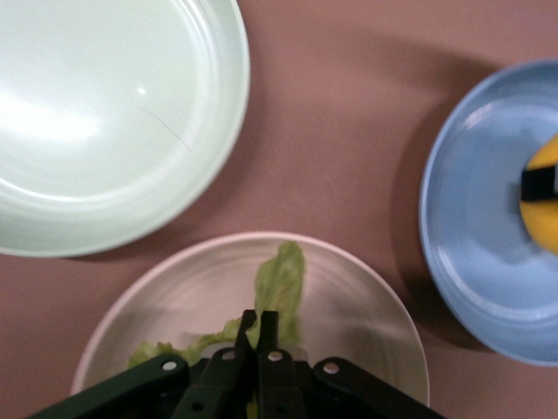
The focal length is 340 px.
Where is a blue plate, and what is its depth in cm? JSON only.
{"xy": [494, 278], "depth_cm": 23.1}
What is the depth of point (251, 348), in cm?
13.2
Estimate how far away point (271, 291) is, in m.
0.157
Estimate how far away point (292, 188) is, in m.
0.210
